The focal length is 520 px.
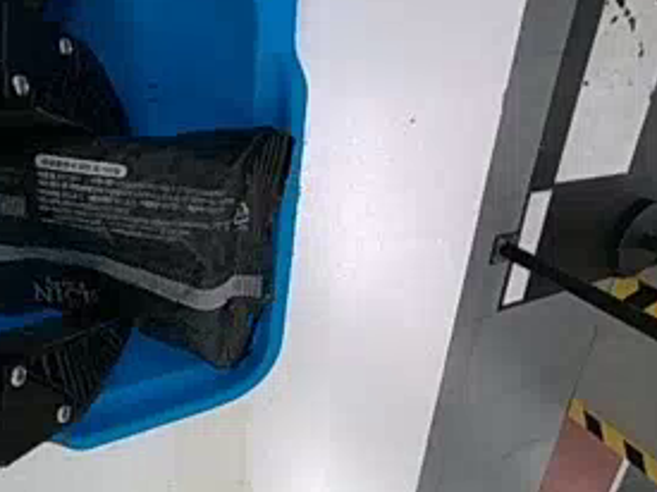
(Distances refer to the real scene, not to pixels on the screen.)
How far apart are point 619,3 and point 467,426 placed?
5.039 feet

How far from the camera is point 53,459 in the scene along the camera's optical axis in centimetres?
25.3

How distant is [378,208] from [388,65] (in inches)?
3.07

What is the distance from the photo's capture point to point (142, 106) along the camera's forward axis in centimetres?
19.5

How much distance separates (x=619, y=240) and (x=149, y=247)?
221.0 cm

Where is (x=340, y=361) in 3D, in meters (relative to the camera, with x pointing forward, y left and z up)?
(0.329, -0.007, -0.073)

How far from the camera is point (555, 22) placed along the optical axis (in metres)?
1.38

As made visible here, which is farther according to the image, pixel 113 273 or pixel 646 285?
pixel 646 285

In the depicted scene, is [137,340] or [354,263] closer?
[137,340]

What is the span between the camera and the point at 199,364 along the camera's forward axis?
0.618ft

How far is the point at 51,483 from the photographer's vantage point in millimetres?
258

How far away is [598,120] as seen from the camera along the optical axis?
1.67 m

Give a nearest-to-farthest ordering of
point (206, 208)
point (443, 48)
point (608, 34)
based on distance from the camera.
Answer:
point (206, 208)
point (443, 48)
point (608, 34)

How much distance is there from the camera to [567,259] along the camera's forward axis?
1.92 meters

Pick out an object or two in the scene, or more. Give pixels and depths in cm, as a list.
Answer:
- printed black packet (194, 201): 14.4 cm

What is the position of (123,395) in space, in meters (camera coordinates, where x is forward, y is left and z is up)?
(0.175, 0.071, -0.051)

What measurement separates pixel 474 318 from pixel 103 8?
5.638 feet

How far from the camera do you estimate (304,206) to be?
0.870 feet
